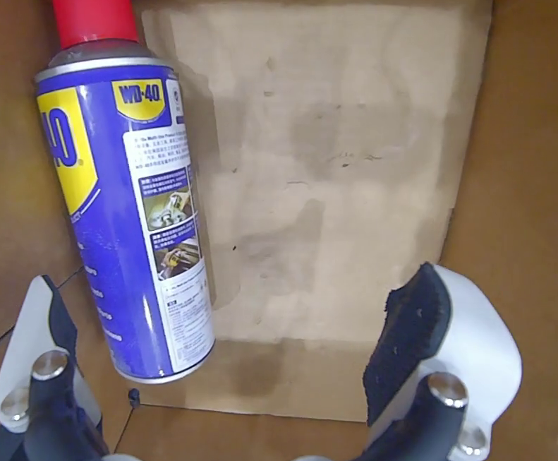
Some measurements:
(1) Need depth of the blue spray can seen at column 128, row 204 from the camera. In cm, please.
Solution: ~13.7 centimetres
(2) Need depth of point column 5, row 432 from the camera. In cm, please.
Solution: ~6.8 centimetres
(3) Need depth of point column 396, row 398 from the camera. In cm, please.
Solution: ~7.9 centimetres
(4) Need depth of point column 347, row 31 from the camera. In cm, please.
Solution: ~17.9 centimetres
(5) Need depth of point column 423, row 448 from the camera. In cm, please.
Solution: ~6.2 centimetres
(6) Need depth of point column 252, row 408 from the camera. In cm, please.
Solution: ~25.8 centimetres
